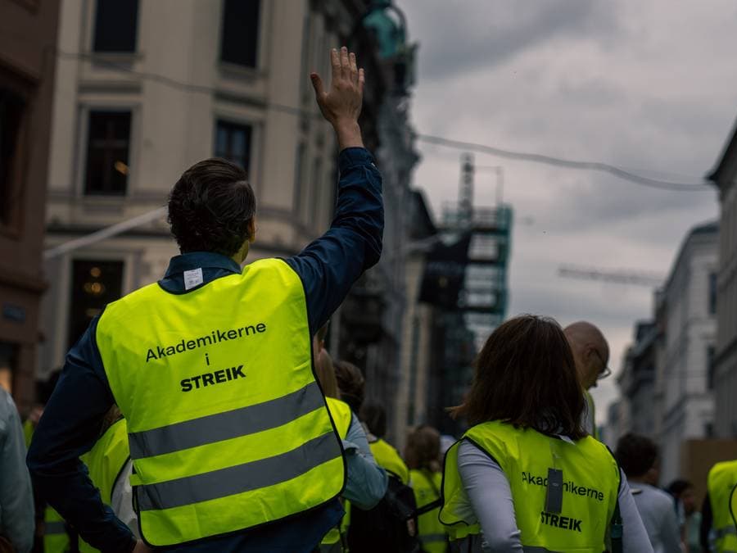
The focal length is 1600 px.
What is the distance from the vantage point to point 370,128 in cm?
5290

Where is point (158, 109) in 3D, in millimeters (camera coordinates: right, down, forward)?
(-4920, -3914, 37369)

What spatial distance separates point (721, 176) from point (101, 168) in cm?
4272

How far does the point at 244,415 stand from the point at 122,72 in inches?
1368

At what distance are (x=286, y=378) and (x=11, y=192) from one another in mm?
21861

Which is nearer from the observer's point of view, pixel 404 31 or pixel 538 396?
pixel 538 396

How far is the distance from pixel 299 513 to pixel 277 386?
0.99 ft

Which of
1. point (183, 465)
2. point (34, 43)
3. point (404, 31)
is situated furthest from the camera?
point (404, 31)

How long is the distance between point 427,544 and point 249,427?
24.6 feet

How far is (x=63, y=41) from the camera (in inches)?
1514

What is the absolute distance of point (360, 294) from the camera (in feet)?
156

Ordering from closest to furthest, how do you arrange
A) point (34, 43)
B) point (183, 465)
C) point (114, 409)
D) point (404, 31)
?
point (183, 465)
point (114, 409)
point (34, 43)
point (404, 31)

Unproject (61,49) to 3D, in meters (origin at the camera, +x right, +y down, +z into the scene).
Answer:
(-7.37, -5.46, 38.29)

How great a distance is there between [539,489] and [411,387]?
59.1 meters

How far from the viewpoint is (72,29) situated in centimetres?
3830

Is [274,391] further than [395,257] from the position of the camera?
No

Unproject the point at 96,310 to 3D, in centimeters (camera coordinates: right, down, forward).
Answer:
(-638, 79, 3732)

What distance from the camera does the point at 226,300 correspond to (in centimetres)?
384

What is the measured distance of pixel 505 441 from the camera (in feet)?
15.3

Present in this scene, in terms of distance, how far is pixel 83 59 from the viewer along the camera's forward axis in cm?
3794

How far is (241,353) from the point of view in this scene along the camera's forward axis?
3.80 m

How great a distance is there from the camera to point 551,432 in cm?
476
